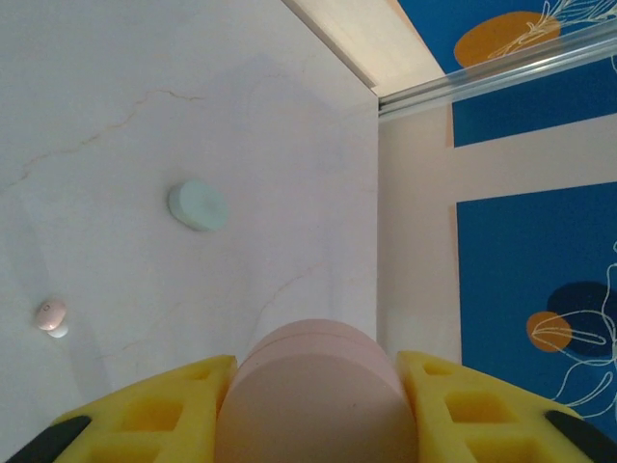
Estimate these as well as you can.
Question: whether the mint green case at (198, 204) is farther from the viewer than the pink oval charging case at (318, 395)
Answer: yes

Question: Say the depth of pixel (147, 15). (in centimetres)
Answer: Pixel (147, 15) sits about 36.7 cm away.

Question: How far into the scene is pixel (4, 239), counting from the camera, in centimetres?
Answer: About 26.1 cm.

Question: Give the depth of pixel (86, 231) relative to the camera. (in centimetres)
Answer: About 30.4 cm from the camera.

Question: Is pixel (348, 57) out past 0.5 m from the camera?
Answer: yes

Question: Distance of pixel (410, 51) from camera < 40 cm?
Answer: no

